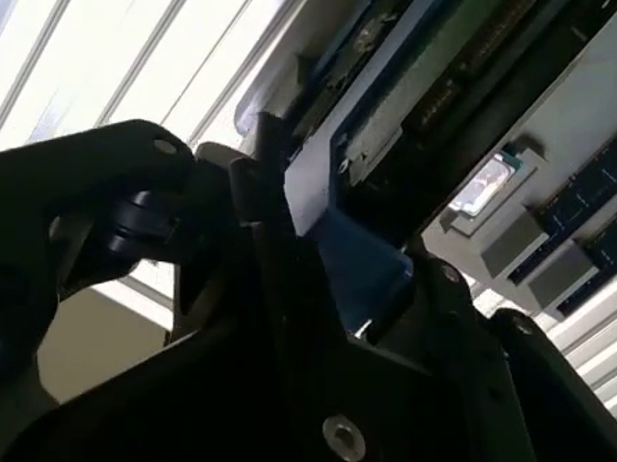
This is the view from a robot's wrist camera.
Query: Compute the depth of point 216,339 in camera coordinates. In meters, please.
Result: 0.079
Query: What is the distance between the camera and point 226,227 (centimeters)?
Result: 10.3
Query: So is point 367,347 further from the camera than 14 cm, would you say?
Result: No
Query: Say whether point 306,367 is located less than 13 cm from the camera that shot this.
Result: Yes
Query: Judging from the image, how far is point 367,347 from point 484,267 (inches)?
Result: 8.9
